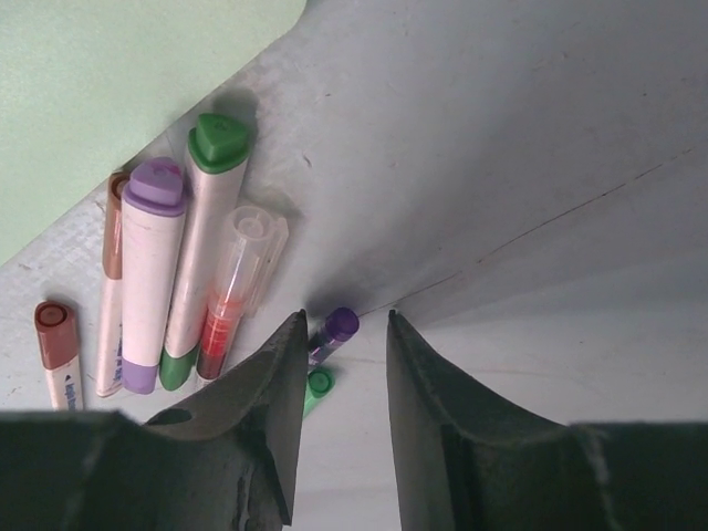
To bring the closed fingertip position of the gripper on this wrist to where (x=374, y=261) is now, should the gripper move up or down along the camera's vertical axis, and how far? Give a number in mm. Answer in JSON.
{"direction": "up", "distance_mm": 18}

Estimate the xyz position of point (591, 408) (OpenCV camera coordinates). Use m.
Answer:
(0.088, 0.053, 0.176)

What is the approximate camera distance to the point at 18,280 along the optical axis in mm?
158

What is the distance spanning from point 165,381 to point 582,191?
151 millimetres

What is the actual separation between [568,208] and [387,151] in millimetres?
43

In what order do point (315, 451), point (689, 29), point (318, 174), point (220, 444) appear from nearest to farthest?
point (220, 444) < point (689, 29) < point (318, 174) < point (315, 451)

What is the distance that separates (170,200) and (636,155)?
9.6 cm

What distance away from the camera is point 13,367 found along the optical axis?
0.212 m

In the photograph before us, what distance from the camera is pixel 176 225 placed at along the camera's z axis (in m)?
0.104

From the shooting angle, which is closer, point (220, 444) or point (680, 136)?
point (220, 444)

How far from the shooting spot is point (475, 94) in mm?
91

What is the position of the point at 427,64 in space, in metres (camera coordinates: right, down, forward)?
(0.013, -0.037, 0.087)

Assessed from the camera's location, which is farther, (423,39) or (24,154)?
(24,154)

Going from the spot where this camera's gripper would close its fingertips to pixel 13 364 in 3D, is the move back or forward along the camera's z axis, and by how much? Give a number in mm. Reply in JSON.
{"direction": "forward", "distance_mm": 60}

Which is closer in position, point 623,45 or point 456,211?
point 623,45

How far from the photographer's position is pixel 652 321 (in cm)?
13.4

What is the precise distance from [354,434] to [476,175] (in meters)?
0.154

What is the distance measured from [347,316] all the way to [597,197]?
74mm

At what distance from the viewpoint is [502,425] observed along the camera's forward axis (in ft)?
0.220

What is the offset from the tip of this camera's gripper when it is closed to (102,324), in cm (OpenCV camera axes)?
(-7.9, 0.2, 0.4)

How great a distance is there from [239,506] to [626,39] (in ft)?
0.307

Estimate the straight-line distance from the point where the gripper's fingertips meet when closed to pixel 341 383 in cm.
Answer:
4.5

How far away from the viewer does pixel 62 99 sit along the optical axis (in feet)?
0.329

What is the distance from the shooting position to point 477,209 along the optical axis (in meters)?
0.112

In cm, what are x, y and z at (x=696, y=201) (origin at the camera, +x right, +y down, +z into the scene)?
(7.4, -1.4, 10.3)

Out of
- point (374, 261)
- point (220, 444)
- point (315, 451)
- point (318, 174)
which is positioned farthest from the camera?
point (315, 451)

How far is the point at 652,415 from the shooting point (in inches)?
6.84
